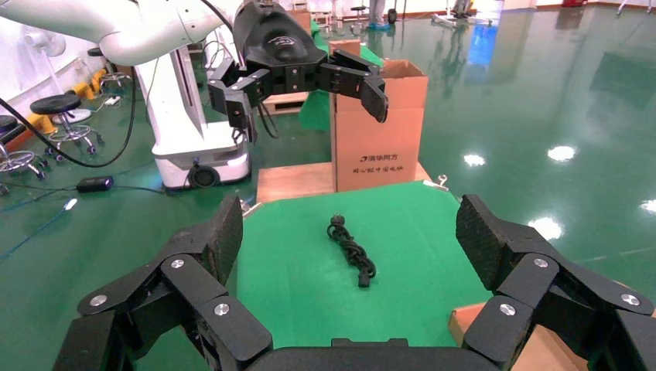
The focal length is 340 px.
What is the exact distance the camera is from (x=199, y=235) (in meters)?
0.11

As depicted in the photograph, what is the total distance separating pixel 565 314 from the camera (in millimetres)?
95

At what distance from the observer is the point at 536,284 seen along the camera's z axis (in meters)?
0.09

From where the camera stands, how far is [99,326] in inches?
3.07

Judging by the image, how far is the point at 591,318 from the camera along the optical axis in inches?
3.56

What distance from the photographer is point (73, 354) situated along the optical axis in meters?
0.07

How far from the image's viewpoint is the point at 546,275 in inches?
3.65

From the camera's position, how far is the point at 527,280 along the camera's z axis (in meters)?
0.09

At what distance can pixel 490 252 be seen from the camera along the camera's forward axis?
118 millimetres
